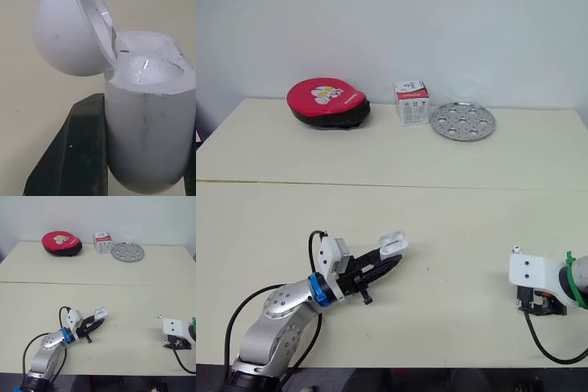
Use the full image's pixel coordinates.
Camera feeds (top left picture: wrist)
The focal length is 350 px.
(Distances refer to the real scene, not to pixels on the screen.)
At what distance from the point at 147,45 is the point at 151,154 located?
0.026 metres

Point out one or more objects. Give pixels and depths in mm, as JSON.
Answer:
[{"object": "earbud case", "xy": [150, 120], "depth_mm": 70}, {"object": "lid", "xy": [64, 24], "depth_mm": 68}]

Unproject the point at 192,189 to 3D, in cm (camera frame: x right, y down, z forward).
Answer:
(2.1, 2.0, 7.7)

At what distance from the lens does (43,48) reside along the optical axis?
0.074 m

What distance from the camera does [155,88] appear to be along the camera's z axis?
0.068 metres

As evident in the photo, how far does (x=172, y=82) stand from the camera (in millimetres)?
71

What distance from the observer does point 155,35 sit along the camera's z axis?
8.8 centimetres

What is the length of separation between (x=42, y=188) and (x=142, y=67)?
0.105ft

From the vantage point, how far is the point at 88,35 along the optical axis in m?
0.069

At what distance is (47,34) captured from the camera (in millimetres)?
71

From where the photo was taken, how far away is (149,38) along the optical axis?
0.284 ft

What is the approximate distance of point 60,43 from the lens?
0.230ft

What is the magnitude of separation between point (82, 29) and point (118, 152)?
0.092ft

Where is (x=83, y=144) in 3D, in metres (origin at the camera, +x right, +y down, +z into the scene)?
(-0.003, 0.009, 0.068)

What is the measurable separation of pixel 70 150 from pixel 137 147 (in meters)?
0.015
